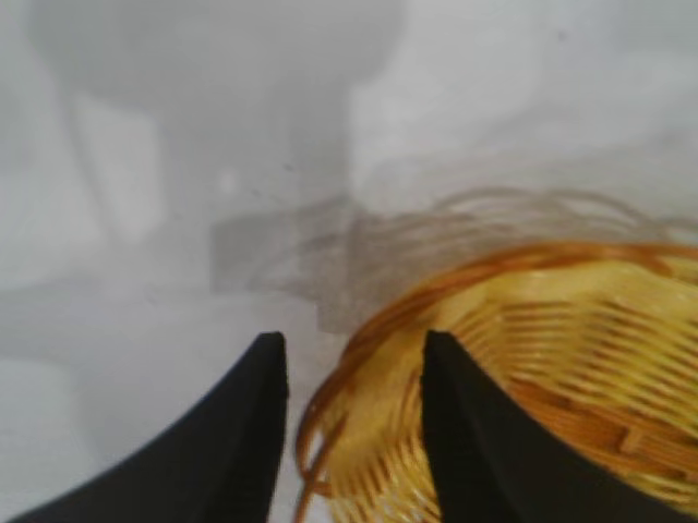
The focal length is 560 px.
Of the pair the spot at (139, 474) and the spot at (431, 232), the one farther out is the spot at (431, 232).
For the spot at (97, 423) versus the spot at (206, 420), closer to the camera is the spot at (206, 420).
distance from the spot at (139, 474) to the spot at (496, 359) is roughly 10 cm
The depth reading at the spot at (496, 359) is 15 cm.
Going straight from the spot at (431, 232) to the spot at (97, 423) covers 10 cm.
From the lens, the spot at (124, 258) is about 14 cm away.
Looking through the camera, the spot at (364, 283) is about 15 cm away.
